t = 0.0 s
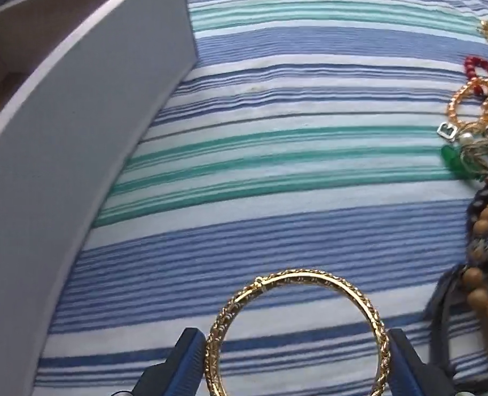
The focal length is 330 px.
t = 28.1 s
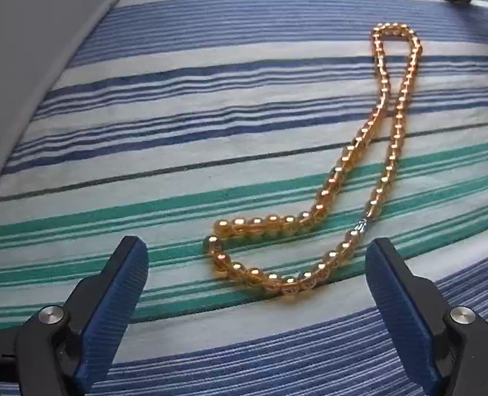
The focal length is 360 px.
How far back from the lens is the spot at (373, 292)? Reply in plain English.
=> The camera sees the spot at (373, 292) at a depth of 10.9cm.
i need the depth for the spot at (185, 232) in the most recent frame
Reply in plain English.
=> From the lens, the spot at (185, 232) in the most recent frame is about 14.3cm away.
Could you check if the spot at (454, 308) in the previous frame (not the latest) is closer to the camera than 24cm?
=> Yes
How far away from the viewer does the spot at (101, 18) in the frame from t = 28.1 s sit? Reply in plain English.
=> As far as I can tell, the spot at (101, 18) in the frame from t = 28.1 s is 18.9cm from the camera.
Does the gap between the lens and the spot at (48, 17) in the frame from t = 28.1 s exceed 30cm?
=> No
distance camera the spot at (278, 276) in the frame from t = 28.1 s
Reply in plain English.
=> The spot at (278, 276) in the frame from t = 28.1 s has a depth from the camera of 13.7cm.
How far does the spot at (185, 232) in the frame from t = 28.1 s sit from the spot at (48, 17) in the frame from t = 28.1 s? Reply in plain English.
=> As the crow flies, the spot at (48, 17) in the frame from t = 28.1 s to the spot at (185, 232) in the frame from t = 28.1 s is 12.3cm.
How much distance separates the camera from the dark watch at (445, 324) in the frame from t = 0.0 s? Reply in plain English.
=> The dark watch at (445, 324) in the frame from t = 0.0 s lies at roughly 12.9cm from the camera.
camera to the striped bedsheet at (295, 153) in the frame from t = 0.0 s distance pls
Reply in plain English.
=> The distance between the lens and the striped bedsheet at (295, 153) in the frame from t = 0.0 s is 21.1cm.
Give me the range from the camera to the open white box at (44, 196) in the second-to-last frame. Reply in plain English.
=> From the lens, the open white box at (44, 196) in the second-to-last frame is about 15.6cm away.
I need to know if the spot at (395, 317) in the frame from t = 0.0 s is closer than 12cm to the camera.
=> No
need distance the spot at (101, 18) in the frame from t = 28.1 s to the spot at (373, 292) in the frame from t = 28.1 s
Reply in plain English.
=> In the real scene, the spot at (101, 18) in the frame from t = 28.1 s and the spot at (373, 292) in the frame from t = 28.1 s are separated by 20.8cm, point to point.
